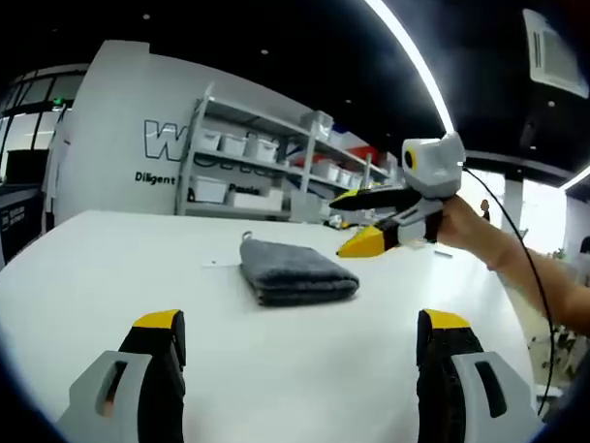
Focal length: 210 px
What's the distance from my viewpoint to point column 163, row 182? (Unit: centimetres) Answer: 208.8 cm
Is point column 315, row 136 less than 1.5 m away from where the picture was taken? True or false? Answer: false
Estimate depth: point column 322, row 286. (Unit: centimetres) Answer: 30.2 cm
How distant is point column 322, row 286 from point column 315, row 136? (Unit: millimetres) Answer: 2710 mm
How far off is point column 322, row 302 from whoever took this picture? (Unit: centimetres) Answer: 31.0 cm
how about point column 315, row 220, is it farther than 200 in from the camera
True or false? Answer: false
